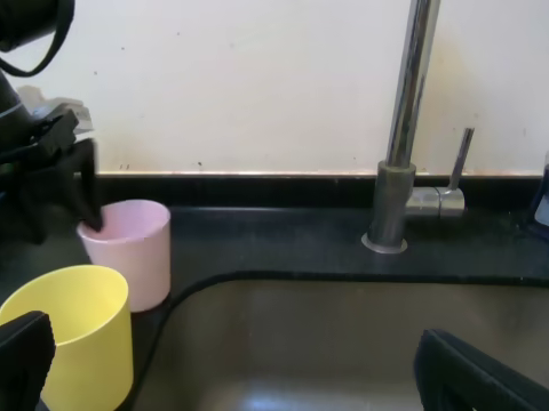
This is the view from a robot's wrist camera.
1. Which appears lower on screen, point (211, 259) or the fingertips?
the fingertips
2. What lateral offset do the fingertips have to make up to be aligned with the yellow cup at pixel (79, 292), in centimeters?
left by 11.4
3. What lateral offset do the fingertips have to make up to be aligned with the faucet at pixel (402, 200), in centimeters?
right by 16.7
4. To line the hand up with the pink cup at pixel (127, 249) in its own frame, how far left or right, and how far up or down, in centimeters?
left by 8.8 / down by 9.3
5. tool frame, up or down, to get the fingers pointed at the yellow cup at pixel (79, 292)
down
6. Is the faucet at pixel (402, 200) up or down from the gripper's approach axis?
down
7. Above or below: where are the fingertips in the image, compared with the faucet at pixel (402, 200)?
below
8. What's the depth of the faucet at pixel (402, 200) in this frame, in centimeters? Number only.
38.2
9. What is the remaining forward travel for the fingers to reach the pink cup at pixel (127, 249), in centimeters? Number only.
17.6
